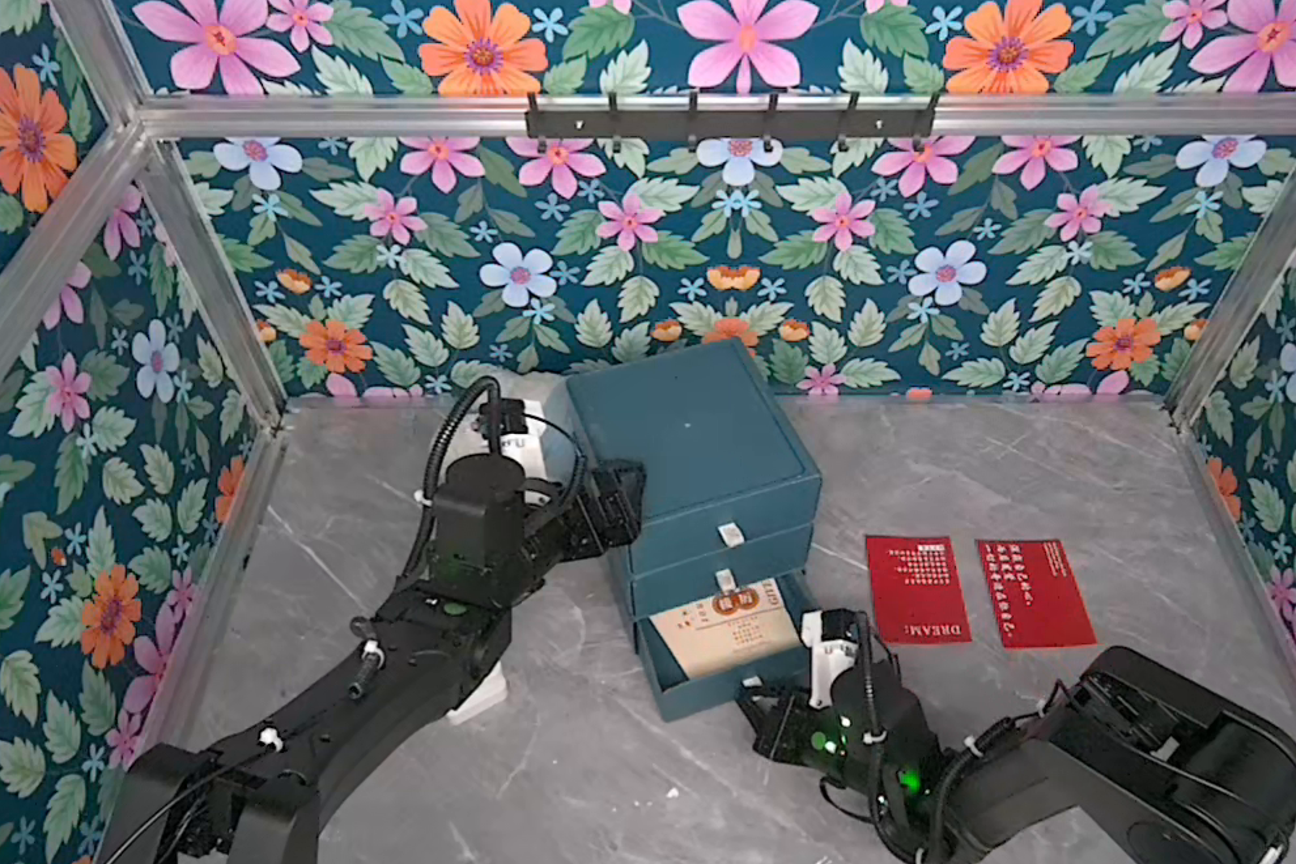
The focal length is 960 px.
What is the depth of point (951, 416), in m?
1.22
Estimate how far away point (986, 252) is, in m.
1.09
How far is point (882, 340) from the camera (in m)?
1.19
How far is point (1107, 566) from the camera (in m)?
1.07
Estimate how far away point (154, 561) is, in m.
1.03
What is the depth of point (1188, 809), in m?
0.50
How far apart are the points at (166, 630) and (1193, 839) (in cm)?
98.8
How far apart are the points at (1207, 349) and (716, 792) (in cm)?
80.9
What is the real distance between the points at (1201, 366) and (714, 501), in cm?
72.8
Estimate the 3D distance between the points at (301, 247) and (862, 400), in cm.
70.0
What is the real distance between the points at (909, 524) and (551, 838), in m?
0.53
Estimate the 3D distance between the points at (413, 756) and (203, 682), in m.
0.26
